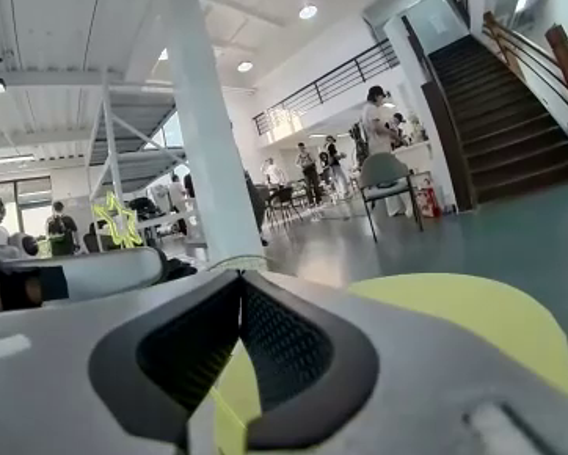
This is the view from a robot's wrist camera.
[request] camera to the spot at (90, 22) distance pls
[reply] The camera is 1.10 meters from the spot at (90, 22).
[request] What distance separates the spot at (422, 99) from the camera?
[reply] Approximately 2.01 meters.
[request] What is the depth value of the spot at (415, 145)?
[reply] Around 2.32 meters.
[request] Estimate how far the spot at (90, 22) lies from the spot at (243, 123) in the physical scene.
[reply] They're about 6.25 meters apart.
[request] In this photo, does the spot at (382, 65) lie less than 2 meters from the point the shot was taken from? Yes or no?
[reply] No
